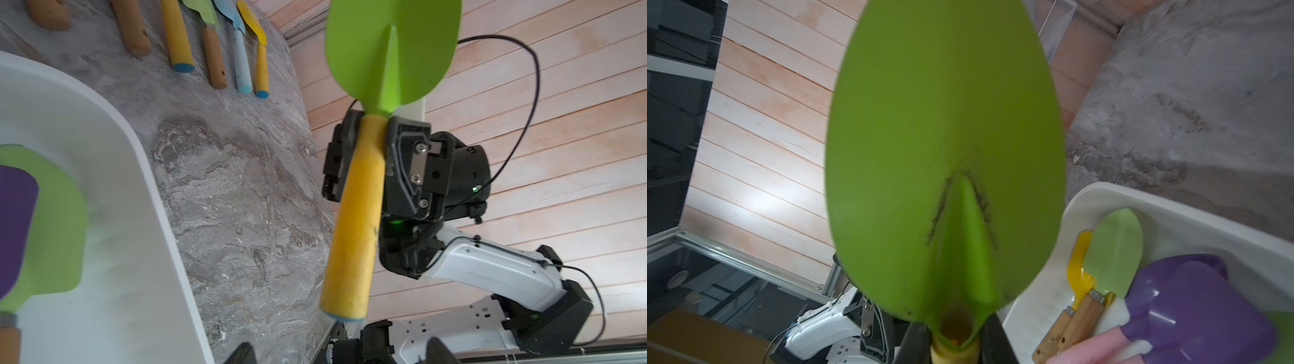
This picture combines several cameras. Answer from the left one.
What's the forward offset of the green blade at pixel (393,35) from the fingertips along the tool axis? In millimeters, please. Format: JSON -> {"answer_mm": 103}
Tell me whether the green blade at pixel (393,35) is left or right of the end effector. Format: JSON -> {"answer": "right"}
